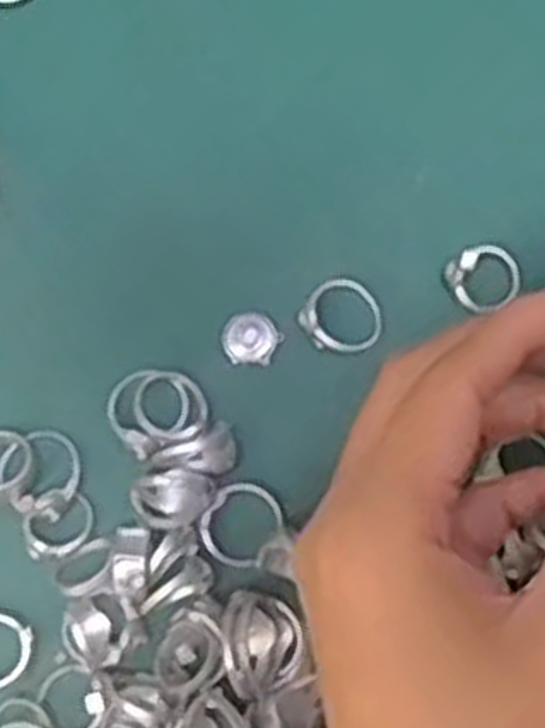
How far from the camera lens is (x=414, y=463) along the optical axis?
0.226 metres

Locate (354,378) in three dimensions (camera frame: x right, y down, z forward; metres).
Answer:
(0.024, 0.004, 0.356)

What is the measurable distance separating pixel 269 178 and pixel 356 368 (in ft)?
0.214

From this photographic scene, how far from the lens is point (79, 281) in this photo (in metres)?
0.366

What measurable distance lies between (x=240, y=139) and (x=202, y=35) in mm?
36

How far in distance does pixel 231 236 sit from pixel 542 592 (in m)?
0.175

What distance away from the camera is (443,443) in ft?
0.754

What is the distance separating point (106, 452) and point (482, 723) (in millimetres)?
173

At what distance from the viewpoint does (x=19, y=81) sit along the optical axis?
1.224ft

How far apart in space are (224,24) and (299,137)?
0.144 feet

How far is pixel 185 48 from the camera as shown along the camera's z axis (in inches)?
14.83

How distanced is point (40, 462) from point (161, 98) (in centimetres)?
11.9

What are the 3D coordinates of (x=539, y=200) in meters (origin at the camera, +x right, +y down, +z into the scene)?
(0.081, -0.049, 0.360)

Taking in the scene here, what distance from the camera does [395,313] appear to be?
357 millimetres

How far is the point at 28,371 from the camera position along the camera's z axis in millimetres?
362

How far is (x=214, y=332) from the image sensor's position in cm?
36.0

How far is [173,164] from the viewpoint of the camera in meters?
0.371

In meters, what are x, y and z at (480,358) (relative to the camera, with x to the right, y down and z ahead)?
(0.042, -0.001, 0.241)
